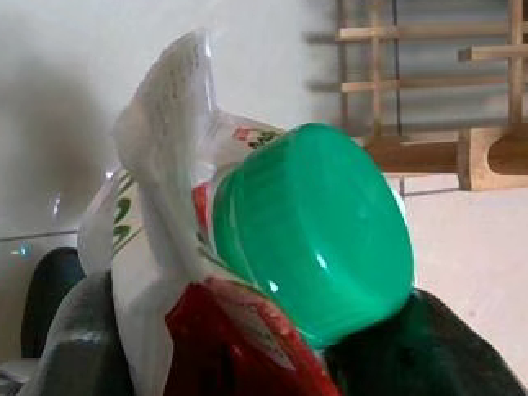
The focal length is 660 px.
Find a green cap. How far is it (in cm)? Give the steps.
Pixel: (309, 221)
Edge pixels: (257, 150), (372, 323)
Size in the image = sqrt((372 - 257)**2 + (323 - 150)**2) = 208 px
Actual size ~ 2.4 cm
Distance = focal length * actual size / size in the image = 660 * 2.4 / 208 = 7.6 cm
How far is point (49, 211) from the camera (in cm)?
62.2
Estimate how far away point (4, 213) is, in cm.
61.5
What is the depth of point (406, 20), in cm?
63.5
